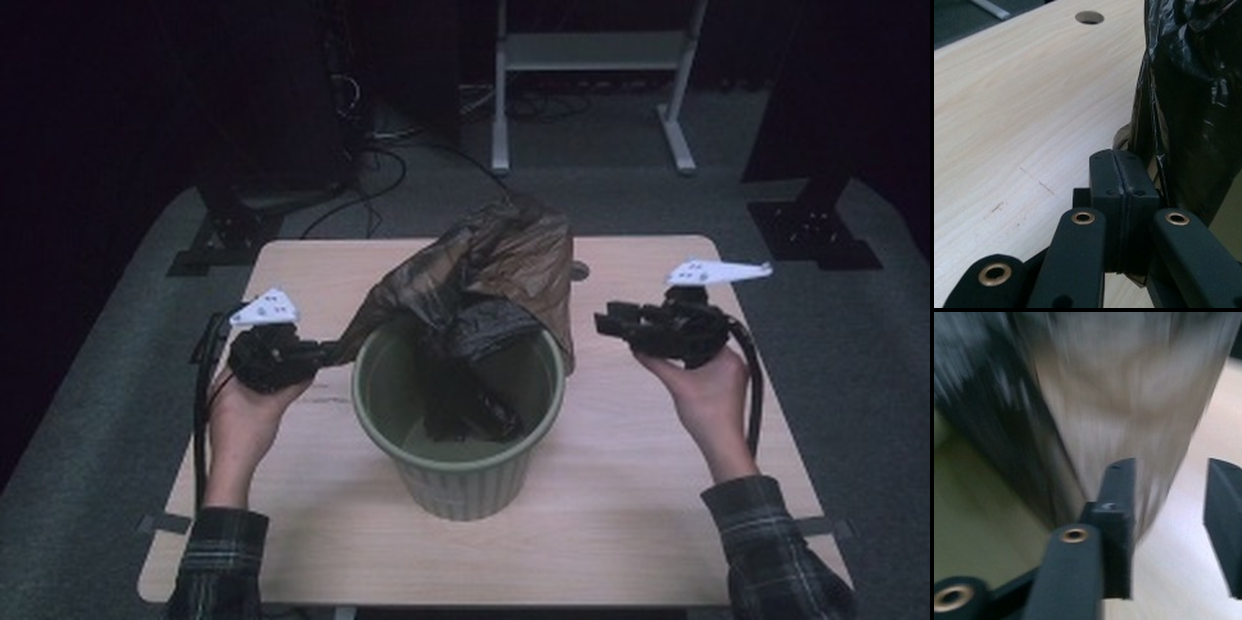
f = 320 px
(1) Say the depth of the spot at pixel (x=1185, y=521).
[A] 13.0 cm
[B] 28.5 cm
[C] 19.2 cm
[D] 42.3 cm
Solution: [B] 28.5 cm
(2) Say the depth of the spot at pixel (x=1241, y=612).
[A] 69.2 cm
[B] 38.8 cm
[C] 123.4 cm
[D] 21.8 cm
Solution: [D] 21.8 cm
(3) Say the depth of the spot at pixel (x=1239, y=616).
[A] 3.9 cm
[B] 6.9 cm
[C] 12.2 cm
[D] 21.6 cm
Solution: [D] 21.6 cm
